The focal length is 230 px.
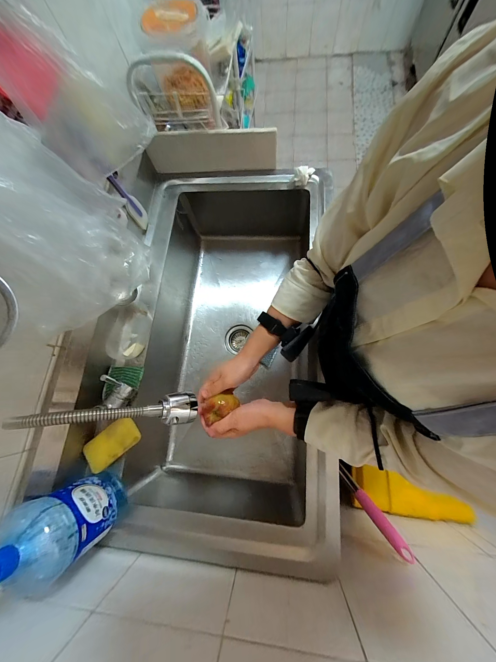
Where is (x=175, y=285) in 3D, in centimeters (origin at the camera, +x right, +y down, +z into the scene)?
(-23.4, -15.0, 73.3)

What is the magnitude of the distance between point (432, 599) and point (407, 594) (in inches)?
1.63

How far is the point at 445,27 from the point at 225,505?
310.8 centimetres

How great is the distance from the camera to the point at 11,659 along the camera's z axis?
0.289 metres

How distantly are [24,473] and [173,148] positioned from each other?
84.8 cm

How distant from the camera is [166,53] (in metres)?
0.483

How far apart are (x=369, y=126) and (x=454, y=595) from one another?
2436 millimetres

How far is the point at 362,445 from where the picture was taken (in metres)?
0.321

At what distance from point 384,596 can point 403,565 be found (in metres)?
0.119

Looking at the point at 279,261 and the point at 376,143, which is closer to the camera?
the point at 376,143

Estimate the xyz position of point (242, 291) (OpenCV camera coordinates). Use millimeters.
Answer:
(-21, -154, 872)

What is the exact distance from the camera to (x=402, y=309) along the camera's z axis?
0.219 meters

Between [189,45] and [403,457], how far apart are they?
0.963 m

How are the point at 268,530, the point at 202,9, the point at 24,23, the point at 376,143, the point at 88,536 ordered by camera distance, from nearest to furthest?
the point at 376,143
the point at 24,23
the point at 88,536
the point at 268,530
the point at 202,9

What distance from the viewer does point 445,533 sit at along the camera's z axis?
0.595 metres

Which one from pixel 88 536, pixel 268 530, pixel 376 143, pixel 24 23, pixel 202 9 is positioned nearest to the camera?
pixel 376 143

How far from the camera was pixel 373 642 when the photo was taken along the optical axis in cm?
33.2

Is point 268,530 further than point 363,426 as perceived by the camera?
Yes

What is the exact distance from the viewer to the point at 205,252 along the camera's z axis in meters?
0.897

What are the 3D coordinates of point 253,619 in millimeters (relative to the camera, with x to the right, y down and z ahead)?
(10, 445, 354)

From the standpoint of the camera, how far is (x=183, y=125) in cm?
66.0

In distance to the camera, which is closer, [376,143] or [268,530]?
[376,143]

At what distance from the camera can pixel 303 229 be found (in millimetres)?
818
